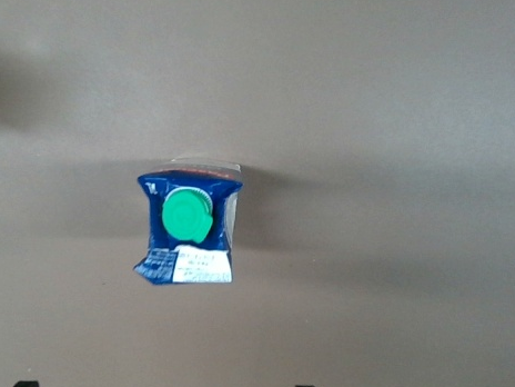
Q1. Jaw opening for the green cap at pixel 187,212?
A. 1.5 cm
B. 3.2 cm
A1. B

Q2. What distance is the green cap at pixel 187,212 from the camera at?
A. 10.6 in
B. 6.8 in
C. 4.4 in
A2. A

